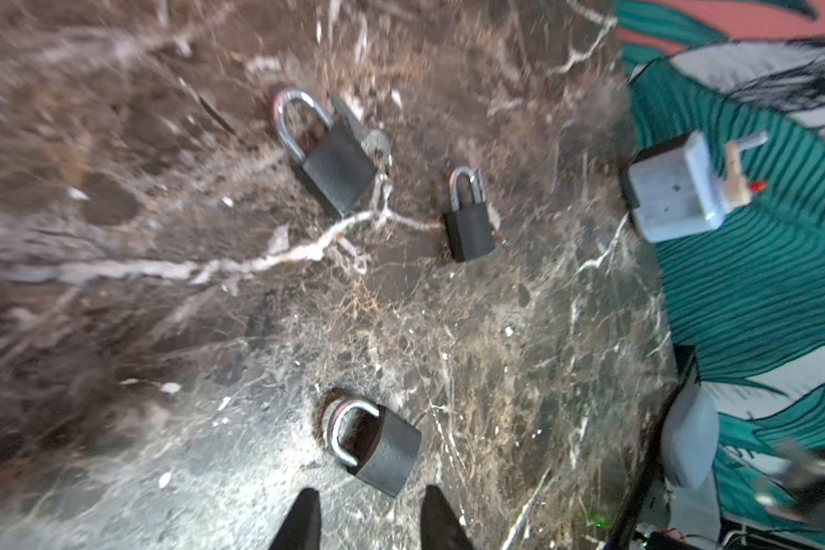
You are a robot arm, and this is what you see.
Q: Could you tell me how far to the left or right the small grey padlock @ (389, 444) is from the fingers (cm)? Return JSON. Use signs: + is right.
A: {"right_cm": 1.3}
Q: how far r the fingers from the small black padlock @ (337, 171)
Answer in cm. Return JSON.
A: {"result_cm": 12.0}
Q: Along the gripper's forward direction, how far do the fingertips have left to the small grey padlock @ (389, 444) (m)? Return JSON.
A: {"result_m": 0.064}
